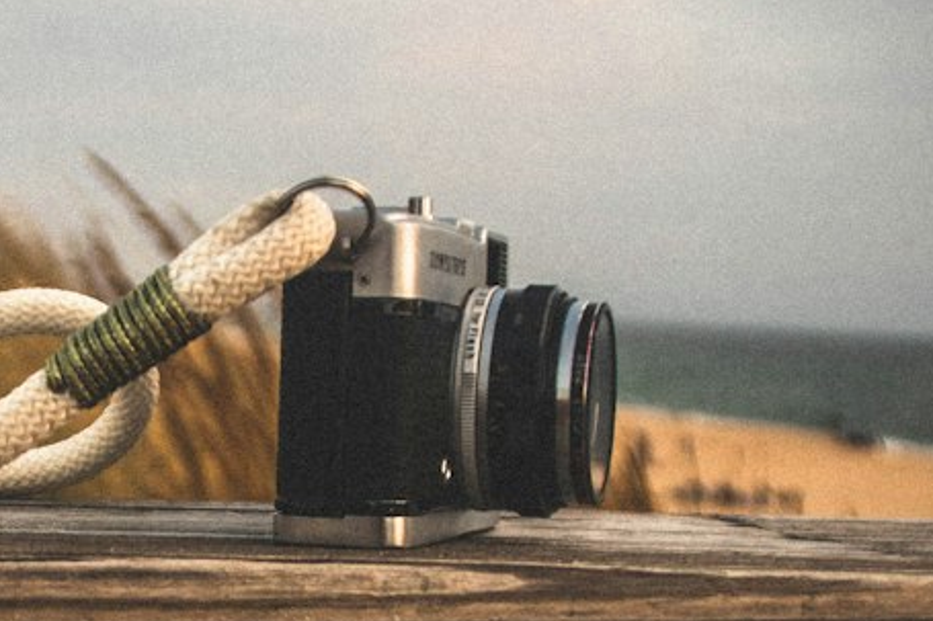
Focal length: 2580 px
Seen from the camera, the green cord wrapping on rope lies at a depth of 56.4 centimetres.
The hanging rope loop seen at (x=37, y=466) sits 64.6 centimetres from the camera.
A string stretched from the camera lens seen at (x=534, y=400) to the hanging rope loop seen at (x=37, y=466) would measure 12.7 centimetres.
From the green cord wrapping on rope seen at (x=124, y=341) to pixel (x=249, y=607) it is 7.0 centimetres.
From where the picture was taken, the camera is about 59.3 centimetres away.
The direct distance between the camera seen at (x=433, y=384) and the camera base plate seen at (x=384, y=527) works out to 3.7 centimetres.
